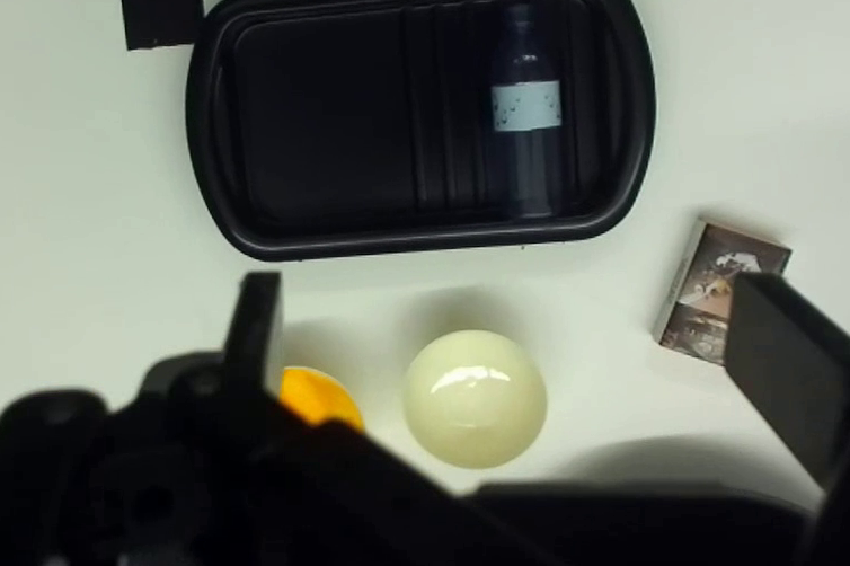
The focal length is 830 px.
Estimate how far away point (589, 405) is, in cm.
49.5
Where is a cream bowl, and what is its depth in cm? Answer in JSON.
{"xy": [475, 400], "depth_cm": 48.4}
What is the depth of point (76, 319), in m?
0.523
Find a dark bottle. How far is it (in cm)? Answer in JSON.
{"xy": [525, 107], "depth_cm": 44.1}
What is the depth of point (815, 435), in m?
0.131
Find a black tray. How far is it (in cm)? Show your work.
Position in the image: (327, 123)
Edges: (188, 136), (654, 89)
Size in the image = sqrt((654 - 188)^2 + (136 - 89)^2) = 468 px
Real size: about 26.0 cm
Depth = focal length * real size / size in the image = 830 * 26.0 / 468 = 46.1 cm
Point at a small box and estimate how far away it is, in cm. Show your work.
Position in the image: (705, 292)
Edges: (695, 358), (746, 234)
Size in the image = sqrt((746 - 695)^2 + (358 - 234)^2) = 134 px
Real size: about 7.5 cm
Depth = focal length * real size / size in the image = 830 * 7.5 / 134 = 46.5 cm
